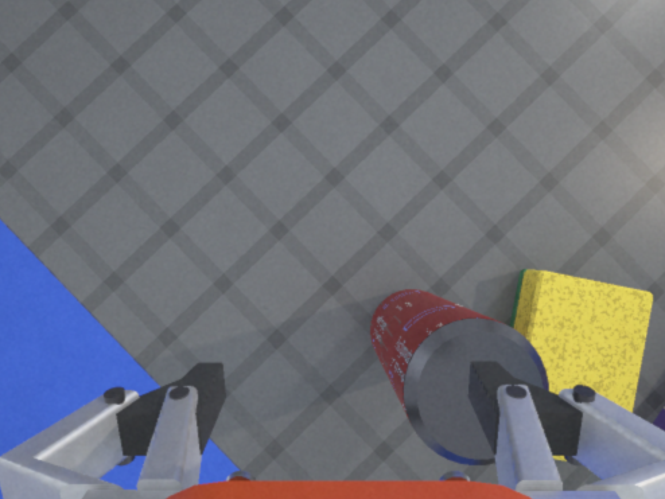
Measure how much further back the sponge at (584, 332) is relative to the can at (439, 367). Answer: Roughly 10.6 centimetres
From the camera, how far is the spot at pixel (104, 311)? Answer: Roughly 29.4 centimetres
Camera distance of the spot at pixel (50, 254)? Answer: Roughly 29.3 centimetres
